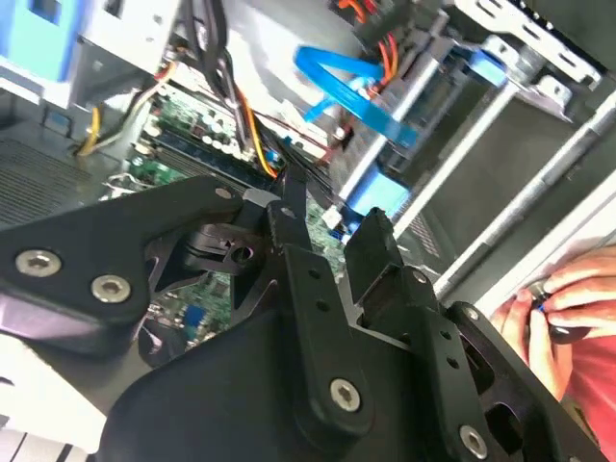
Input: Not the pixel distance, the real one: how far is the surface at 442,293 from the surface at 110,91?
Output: A straight line from the surface at 442,293 to the surface at 110,91 would be 9.2 in long.
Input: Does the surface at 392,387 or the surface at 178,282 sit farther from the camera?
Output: Of the surface at 392,387 and the surface at 178,282, the more remote from the camera is the surface at 178,282.
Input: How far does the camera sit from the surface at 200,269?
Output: The depth at the surface at 200,269 is 4.3 in.
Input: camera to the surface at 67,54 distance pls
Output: In camera coordinates, the surface at 67,54 has a depth of 6.6 in.
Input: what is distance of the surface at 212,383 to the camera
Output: The surface at 212,383 lies at roughly 2.5 in from the camera.
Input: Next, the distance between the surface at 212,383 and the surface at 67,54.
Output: A straight line from the surface at 212,383 to the surface at 67,54 would be 6.8 in long.
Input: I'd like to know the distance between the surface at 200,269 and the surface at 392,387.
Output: As the crow flies, the surface at 200,269 to the surface at 392,387 is 2.4 in.
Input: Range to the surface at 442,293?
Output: The camera is separated from the surface at 442,293 by 9.4 in.
